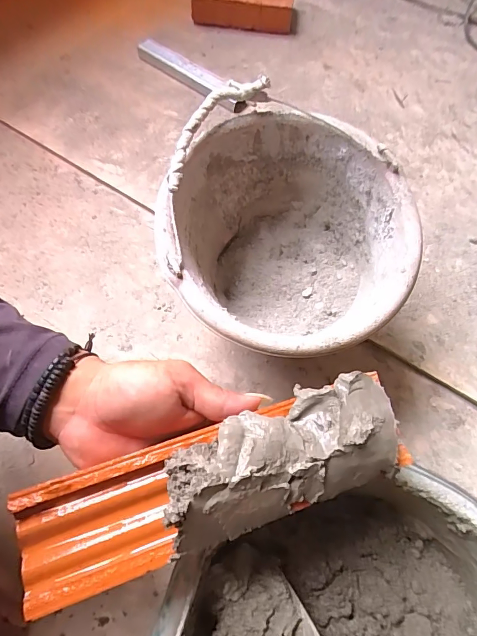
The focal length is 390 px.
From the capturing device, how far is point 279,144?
0.436 m

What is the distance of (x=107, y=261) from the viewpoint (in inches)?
21.70

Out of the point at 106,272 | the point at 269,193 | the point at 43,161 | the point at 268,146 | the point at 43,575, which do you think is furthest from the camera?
the point at 43,161

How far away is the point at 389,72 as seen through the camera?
2.463ft

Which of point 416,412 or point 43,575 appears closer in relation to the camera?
point 43,575

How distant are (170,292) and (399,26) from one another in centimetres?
78.4

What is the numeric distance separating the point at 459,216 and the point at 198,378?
53.6 centimetres

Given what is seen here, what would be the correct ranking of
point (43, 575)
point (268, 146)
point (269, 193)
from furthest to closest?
point (269, 193) > point (268, 146) > point (43, 575)

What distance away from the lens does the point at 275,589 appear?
26.0 centimetres

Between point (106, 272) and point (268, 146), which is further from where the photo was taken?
point (106, 272)

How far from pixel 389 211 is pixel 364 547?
29.6cm

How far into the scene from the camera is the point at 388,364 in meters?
0.494

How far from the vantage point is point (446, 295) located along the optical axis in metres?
0.536

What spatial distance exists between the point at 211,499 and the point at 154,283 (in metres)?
0.375

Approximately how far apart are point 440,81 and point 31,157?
743mm

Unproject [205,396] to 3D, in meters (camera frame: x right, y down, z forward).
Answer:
(-0.020, 0.048, 0.242)

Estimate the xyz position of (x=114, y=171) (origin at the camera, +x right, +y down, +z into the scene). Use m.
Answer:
(-0.190, -0.225, 0.606)

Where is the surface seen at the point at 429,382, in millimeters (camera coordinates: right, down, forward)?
(237, 80, 489)

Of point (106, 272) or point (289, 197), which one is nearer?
point (289, 197)

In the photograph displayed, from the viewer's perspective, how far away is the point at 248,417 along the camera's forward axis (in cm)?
23.1

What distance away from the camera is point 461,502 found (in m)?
0.275

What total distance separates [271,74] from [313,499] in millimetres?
752

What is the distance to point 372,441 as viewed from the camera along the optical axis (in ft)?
0.763
